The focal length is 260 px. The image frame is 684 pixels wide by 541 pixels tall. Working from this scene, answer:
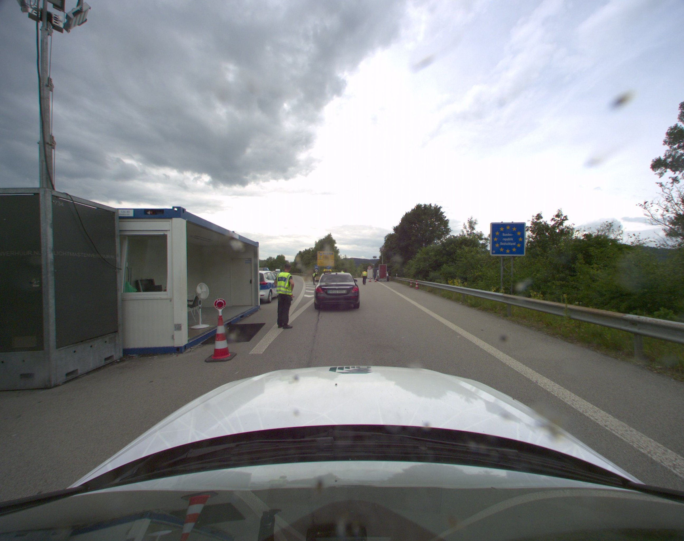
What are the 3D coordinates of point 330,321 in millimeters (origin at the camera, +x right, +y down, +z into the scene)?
(-487, 1571, 7762)

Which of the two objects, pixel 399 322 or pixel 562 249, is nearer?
pixel 399 322

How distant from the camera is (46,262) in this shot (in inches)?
141

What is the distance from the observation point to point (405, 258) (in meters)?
41.3

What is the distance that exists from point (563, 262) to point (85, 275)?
14483 millimetres

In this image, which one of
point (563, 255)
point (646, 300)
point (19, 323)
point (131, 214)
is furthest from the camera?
point (563, 255)

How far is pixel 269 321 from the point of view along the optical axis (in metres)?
7.79

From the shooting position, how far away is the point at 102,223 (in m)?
4.35

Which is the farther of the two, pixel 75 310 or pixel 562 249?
pixel 562 249

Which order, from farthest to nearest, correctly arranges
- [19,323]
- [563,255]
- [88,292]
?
[563,255], [88,292], [19,323]

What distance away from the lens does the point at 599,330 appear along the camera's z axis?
5.19 meters

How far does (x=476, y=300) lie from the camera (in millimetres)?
10896

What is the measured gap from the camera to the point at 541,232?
12117 millimetres

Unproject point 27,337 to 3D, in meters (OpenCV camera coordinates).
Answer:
(-4.38, 0.93, 3.51)

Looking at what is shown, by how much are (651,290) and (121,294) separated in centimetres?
1184

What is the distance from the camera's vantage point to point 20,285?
11.5 ft

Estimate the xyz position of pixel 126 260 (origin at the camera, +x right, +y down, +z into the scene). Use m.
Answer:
(-4.30, -0.17, 5.00)

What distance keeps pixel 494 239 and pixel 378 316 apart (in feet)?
23.1

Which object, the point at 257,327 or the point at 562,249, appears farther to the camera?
the point at 562,249

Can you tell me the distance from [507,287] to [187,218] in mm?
12798

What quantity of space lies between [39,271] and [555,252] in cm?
1475

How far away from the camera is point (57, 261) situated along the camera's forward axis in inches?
142

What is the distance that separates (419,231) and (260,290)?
3205cm
